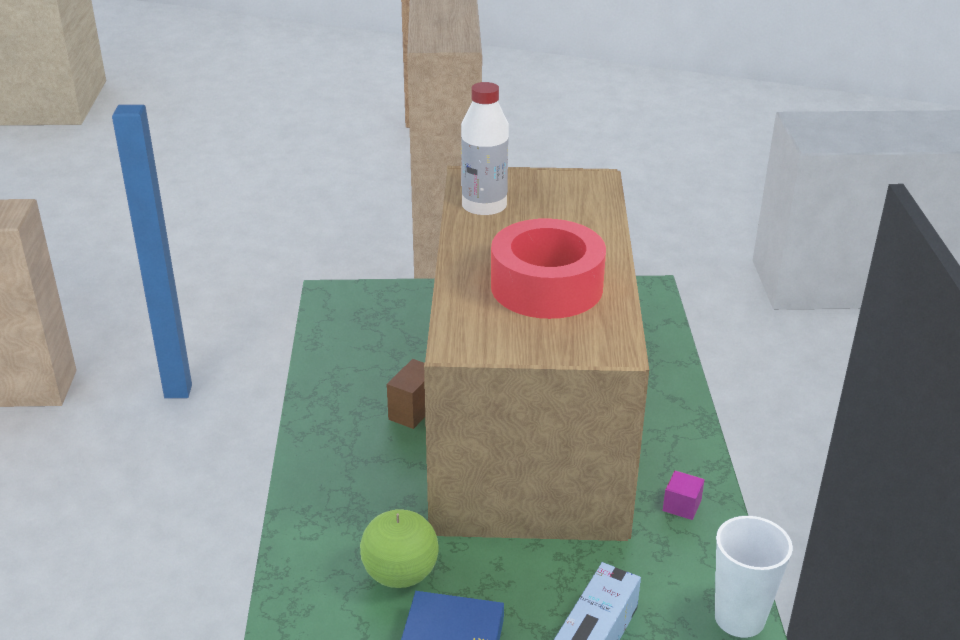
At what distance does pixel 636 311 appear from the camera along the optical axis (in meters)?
1.18

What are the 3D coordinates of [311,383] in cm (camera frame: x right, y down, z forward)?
(-20.5, 7.7, 144.2)

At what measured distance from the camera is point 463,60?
92.15 inches

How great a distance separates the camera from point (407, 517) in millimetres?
1154

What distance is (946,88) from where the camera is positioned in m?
4.20

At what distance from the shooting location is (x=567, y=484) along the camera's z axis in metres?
1.18

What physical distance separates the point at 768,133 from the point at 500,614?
3199 millimetres

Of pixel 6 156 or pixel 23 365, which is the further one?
pixel 6 156

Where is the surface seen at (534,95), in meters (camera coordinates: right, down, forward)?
(0.196, -0.809, 4.272)

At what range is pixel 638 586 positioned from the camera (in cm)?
112.7

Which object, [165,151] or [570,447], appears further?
[165,151]

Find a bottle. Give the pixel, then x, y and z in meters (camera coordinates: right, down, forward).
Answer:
(484, 152), at (0.005, -0.183, 1.297)

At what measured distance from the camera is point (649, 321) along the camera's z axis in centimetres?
155.5

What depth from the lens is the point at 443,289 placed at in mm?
1215

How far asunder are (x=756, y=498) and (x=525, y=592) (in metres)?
1.49

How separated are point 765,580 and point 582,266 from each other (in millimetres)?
340

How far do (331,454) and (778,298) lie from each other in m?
2.03

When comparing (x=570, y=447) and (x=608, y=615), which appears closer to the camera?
(x=608, y=615)

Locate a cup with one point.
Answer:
(746, 584)
